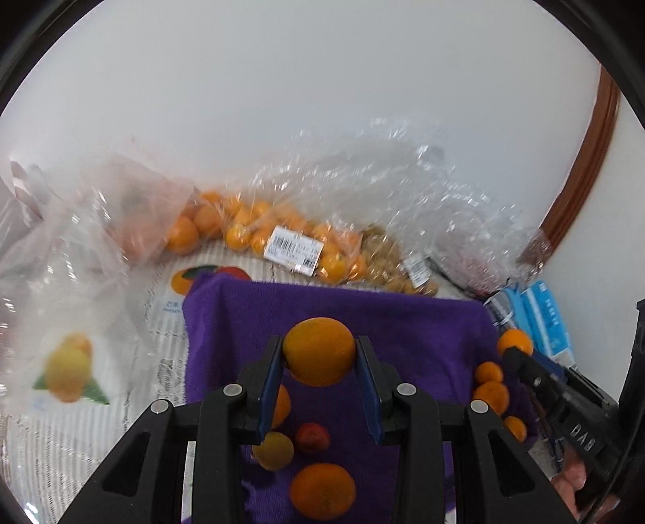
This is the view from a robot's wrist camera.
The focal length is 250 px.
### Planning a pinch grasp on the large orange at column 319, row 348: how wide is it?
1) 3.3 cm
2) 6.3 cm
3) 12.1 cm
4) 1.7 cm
1

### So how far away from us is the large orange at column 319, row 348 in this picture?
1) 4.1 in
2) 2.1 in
1

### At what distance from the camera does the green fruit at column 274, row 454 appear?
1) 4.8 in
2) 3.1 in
1

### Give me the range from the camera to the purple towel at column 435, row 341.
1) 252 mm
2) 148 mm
1

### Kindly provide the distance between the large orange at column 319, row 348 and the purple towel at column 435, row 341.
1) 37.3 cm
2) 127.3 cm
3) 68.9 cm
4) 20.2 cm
4

